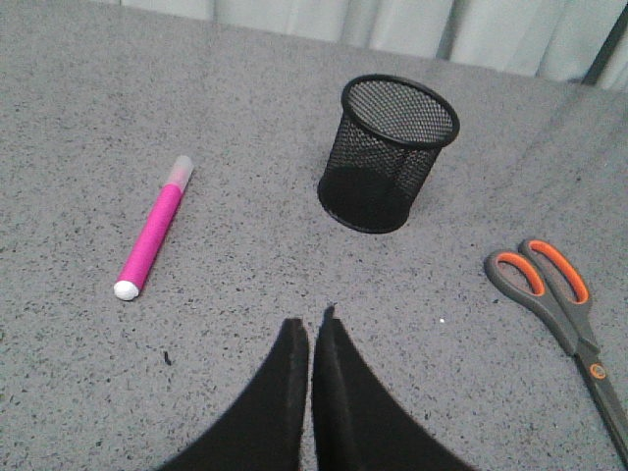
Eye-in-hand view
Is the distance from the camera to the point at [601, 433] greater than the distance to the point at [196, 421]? Yes.
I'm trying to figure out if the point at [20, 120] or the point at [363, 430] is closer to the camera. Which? Out of the point at [20, 120] and the point at [363, 430], closest to the camera is the point at [363, 430].
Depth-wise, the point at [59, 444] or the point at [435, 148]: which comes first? Weighing the point at [59, 444] against the point at [435, 148] for camera distance, the nearer is the point at [59, 444].
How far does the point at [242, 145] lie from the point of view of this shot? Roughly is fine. In camera coordinates, the point at [242, 145] has a depth of 0.44 metres.
